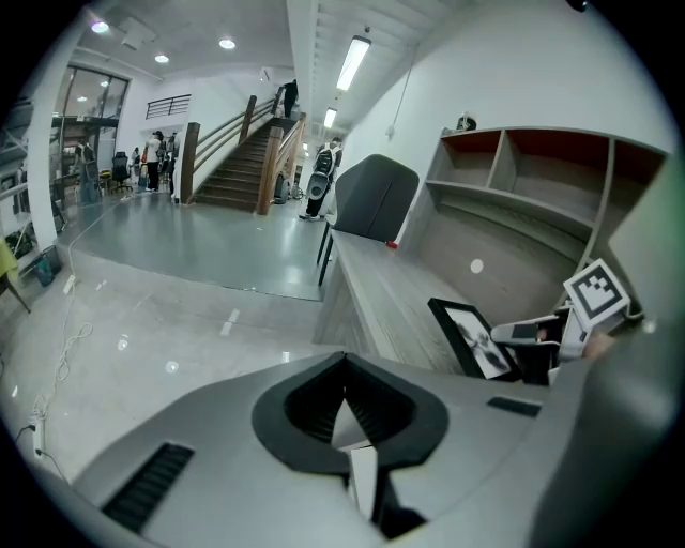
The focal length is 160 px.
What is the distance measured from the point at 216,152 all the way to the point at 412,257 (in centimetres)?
392.9

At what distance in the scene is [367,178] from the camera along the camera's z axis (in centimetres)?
66.7

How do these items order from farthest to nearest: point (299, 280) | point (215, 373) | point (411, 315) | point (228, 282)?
1. point (299, 280)
2. point (228, 282)
3. point (215, 373)
4. point (411, 315)

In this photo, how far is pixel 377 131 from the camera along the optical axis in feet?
5.230

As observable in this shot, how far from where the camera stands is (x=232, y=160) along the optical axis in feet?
8.708

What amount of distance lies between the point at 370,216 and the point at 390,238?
0.615 feet

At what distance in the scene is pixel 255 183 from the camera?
2444 mm

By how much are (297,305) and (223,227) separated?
1.405 m

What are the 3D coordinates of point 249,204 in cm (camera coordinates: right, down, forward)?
(-147.2, -111.4, 230.0)

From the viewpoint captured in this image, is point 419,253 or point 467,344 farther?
point 419,253

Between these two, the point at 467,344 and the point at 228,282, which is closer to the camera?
the point at 467,344

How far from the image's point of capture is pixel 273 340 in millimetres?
934

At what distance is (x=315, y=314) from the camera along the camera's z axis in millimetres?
985

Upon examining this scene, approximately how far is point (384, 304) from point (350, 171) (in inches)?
25.82

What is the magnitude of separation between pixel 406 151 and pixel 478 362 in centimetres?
138.0

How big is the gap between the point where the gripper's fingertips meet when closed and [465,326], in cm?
19.2

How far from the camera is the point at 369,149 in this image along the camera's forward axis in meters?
1.774

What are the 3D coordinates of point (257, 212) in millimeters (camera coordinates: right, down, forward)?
(-1316, -967, 2294)

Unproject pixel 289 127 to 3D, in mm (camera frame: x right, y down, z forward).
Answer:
(-1205, -3412, 2924)

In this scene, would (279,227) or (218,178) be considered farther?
(218,178)

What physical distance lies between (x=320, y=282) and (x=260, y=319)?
0.464 meters

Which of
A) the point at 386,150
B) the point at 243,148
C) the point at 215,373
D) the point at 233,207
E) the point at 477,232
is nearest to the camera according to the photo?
the point at 477,232

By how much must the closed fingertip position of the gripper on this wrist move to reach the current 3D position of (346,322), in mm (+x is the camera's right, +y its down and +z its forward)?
(21, 227, 793)

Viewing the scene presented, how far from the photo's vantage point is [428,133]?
0.755 metres

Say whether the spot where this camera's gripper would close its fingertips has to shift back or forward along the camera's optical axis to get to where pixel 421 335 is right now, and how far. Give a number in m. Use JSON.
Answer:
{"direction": "forward", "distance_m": 0.152}

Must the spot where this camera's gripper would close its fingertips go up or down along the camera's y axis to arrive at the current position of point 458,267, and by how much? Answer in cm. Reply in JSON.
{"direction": "up", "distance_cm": 8.0}

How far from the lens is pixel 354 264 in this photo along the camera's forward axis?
1.479 ft
